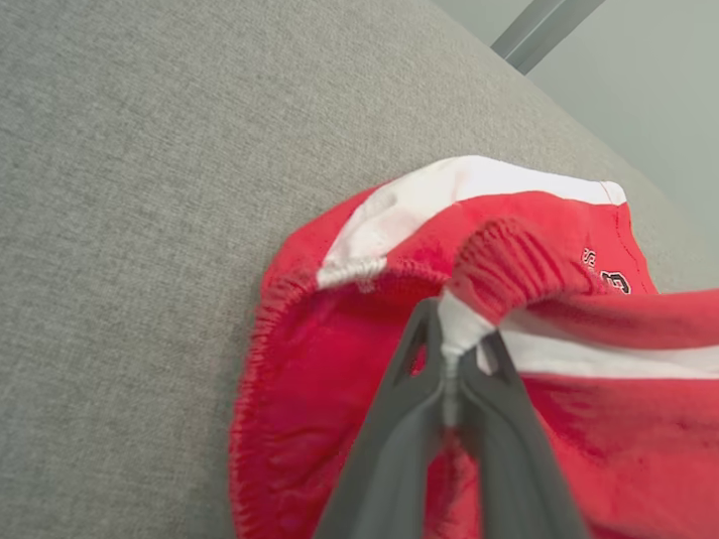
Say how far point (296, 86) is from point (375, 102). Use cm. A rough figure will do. The distance of point (296, 86) from point (375, 102) is about 4 centimetres.
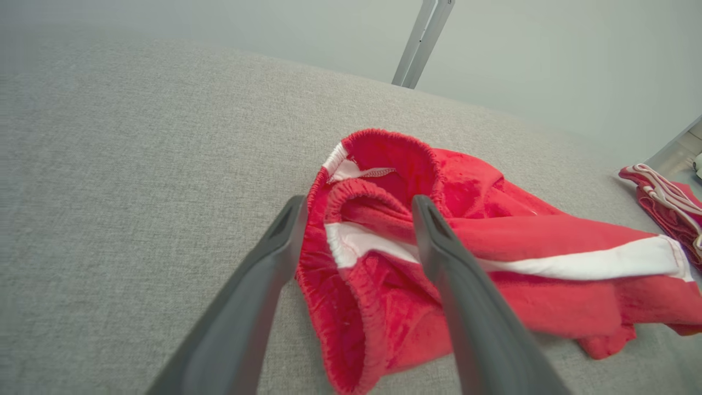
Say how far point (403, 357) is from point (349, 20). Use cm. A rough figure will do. The distance of point (403, 357) from point (349, 20) is about 70 centimetres.
